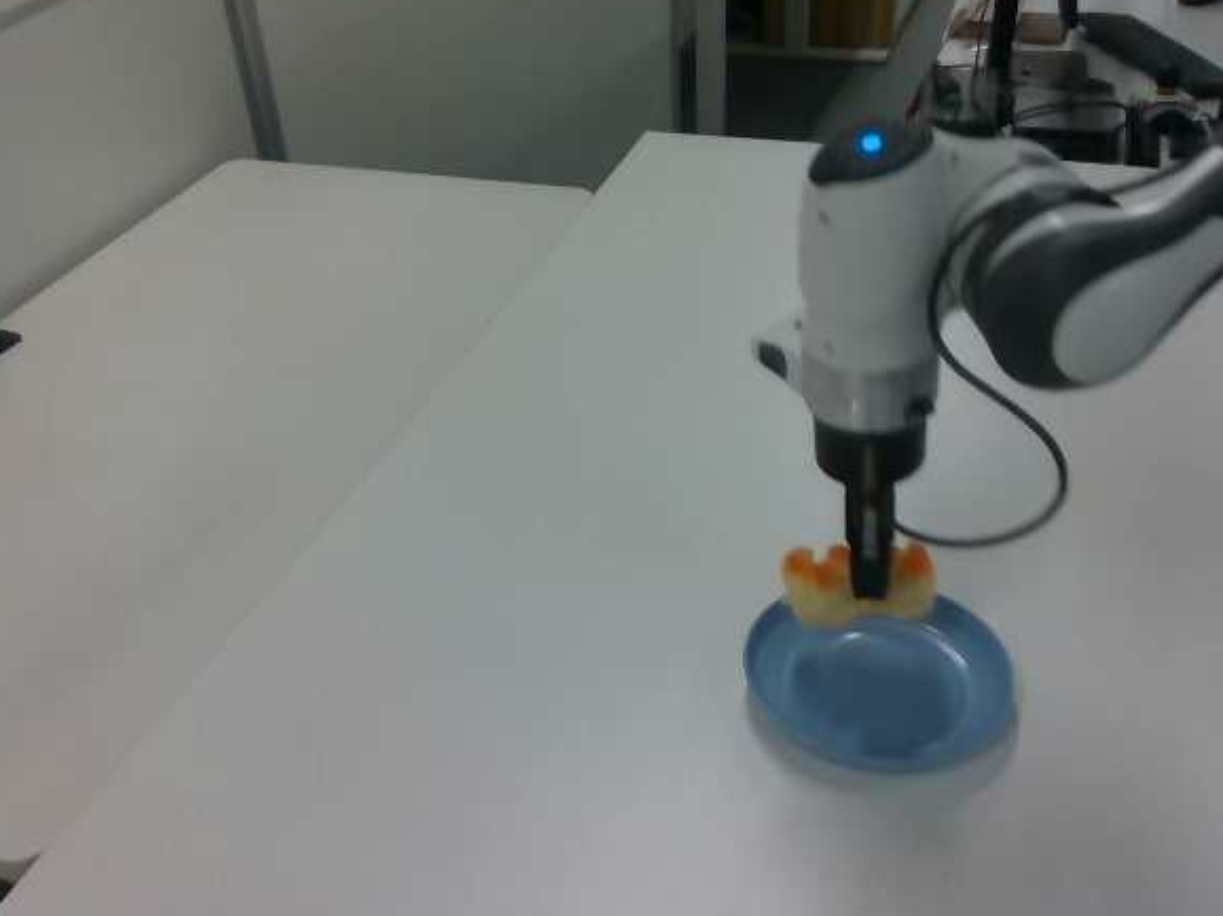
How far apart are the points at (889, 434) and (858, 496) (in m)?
0.05
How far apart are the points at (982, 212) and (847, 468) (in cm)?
19.1
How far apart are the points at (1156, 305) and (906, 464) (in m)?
0.20
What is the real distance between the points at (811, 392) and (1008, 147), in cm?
18.8
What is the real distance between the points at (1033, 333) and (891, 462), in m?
0.17
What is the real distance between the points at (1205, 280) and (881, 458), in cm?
22.2
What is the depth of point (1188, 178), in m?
0.69
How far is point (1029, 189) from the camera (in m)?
0.73
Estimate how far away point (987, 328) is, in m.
0.73
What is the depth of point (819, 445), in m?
0.87
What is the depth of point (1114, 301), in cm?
68.0
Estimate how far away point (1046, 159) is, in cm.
76.2
